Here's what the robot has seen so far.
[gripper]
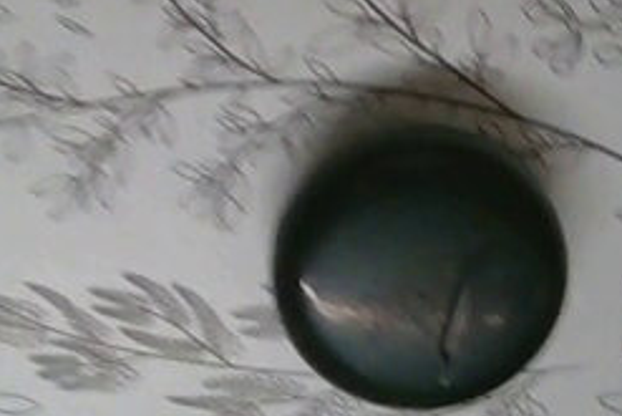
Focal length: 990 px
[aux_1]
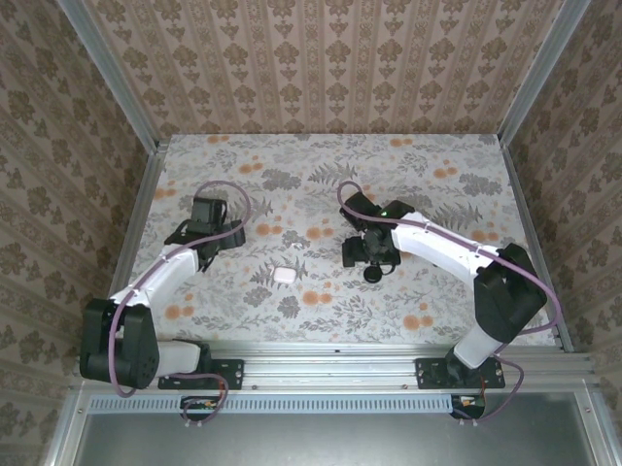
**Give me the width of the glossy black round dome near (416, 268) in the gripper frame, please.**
My estimate is 47 millimetres.

